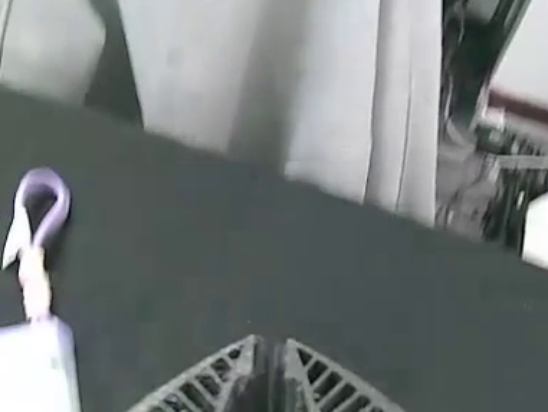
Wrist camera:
How far apart are point (378, 33) and point (386, 392) in real space, point to point?
[A] 159 mm [B] 1299 mm [C] 645 mm [D] 321 mm
Answer: [D] 321 mm
Which is at less depth: point (378, 33) or point (479, 356)?
[A] point (378, 33) [B] point (479, 356)
Answer: [B] point (479, 356)
Compute the depth of point (335, 222) in camera coordinates.
[A] 836 mm [B] 1309 mm [C] 533 mm
Answer: [C] 533 mm
which of point (88, 81) and point (386, 392) does the camera see from farther away
[A] point (386, 392) [B] point (88, 81)
Answer: [B] point (88, 81)
Compute the depth of point (143, 314) in camera coordinates.
[A] 950 mm [B] 458 mm
Answer: [B] 458 mm
